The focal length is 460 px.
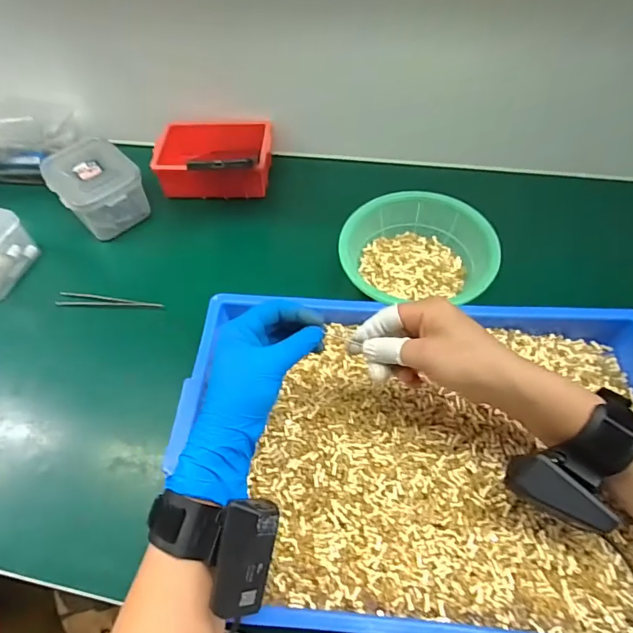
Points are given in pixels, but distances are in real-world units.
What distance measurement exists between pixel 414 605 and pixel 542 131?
0.944m

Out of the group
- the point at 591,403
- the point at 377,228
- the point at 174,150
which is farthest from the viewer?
the point at 174,150

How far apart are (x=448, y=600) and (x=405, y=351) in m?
0.186

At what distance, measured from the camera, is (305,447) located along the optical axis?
15.57 inches

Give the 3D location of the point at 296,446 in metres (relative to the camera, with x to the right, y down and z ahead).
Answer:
(-0.018, 0.115, 0.395)

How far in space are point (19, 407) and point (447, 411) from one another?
43.0 cm

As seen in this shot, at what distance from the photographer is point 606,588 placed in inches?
12.99

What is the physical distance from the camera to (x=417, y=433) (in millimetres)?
400

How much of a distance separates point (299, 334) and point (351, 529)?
15.7 cm

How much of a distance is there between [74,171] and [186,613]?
525mm

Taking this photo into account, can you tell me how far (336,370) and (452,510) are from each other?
0.537ft

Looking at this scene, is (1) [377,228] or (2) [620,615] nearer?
(2) [620,615]

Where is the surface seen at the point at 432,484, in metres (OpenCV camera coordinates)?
(0.095, 0.139, 0.374)

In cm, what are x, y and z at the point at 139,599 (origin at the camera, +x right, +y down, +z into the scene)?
(-11.1, 17.7, 27.2)

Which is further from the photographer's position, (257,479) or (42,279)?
(42,279)

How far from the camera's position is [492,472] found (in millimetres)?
379

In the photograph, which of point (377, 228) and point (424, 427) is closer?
point (424, 427)

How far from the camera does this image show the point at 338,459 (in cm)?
38.8

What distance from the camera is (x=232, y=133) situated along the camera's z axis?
645 mm

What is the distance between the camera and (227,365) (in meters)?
0.325

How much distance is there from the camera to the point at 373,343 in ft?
1.188

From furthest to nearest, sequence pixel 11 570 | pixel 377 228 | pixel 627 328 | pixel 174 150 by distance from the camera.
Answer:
pixel 174 150 > pixel 377 228 > pixel 627 328 > pixel 11 570

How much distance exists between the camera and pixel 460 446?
1.283 ft
